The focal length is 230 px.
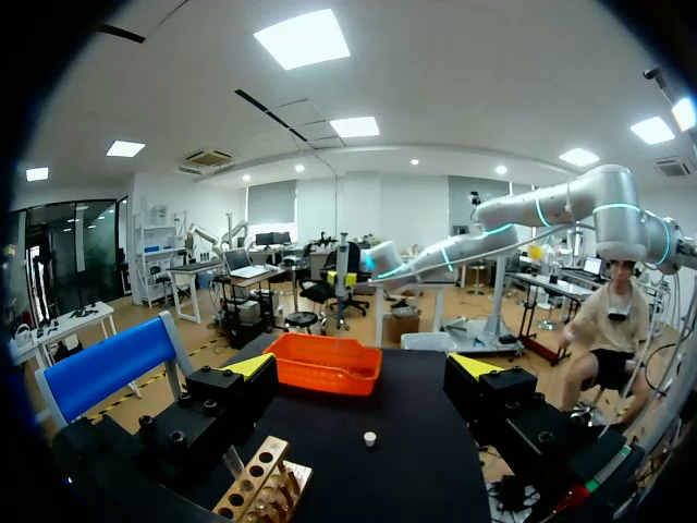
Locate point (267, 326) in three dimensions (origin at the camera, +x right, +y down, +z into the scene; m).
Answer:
(-1.125, 0.659, 2.617)

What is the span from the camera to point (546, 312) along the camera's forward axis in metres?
2.867

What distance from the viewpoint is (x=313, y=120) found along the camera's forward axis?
8.179ft

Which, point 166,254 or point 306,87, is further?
point 166,254

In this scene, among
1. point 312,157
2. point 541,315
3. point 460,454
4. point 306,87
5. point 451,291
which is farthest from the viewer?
point 451,291

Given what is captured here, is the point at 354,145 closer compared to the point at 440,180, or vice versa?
the point at 354,145

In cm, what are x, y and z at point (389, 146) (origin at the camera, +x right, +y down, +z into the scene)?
(48.9, -206.6, 337.3)

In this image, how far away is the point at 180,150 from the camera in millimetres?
2470

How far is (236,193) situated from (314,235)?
275.4 centimetres

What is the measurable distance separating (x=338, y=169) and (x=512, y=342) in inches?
181.41

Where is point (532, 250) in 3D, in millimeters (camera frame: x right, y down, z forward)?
(3553, -462, 3785)

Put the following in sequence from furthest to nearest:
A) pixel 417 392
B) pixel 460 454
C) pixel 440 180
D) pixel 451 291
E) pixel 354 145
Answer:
pixel 440 180 → pixel 451 291 → pixel 354 145 → pixel 417 392 → pixel 460 454

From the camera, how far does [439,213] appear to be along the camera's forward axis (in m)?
5.021

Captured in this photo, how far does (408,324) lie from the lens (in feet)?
7.551

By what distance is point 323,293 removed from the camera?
2.275 meters

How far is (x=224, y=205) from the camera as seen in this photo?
5219 mm

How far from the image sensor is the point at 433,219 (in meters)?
5.063

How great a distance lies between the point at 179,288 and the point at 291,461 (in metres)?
4.771

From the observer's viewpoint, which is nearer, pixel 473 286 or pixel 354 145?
pixel 354 145

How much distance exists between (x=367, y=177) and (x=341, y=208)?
0.962m

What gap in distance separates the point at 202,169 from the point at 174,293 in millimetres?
2745

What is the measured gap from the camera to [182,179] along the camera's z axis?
3706 mm

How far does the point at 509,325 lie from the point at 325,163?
429.2 cm
